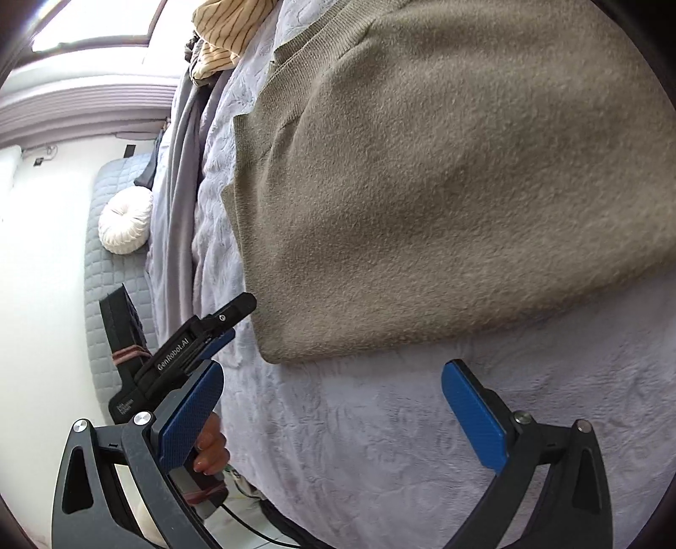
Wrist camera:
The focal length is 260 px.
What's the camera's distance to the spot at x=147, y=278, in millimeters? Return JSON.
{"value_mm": 1040}

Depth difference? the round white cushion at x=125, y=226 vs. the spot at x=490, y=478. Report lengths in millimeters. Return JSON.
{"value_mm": 848}

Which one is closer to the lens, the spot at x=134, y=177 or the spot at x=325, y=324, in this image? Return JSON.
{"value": "spot at x=325, y=324"}

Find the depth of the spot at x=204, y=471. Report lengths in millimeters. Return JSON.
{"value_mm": 171}

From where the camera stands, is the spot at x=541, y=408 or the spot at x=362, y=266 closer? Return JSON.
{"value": "spot at x=541, y=408"}

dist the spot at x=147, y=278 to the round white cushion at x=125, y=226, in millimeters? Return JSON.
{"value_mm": 292}

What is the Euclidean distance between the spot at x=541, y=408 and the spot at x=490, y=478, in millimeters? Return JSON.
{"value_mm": 52}

